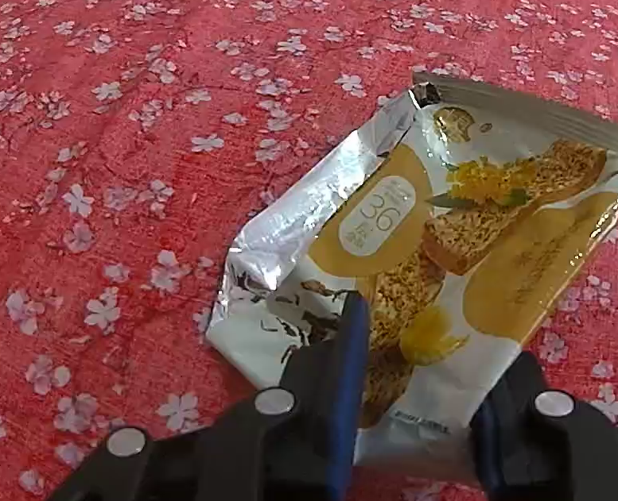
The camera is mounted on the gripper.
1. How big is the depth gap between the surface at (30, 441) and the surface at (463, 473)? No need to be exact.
2cm
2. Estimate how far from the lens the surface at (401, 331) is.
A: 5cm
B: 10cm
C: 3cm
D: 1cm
B
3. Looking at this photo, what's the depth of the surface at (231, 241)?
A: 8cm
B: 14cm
B
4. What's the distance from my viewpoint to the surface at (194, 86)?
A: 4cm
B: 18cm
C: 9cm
B
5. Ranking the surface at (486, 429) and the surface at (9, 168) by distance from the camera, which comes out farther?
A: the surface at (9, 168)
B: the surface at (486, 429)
A
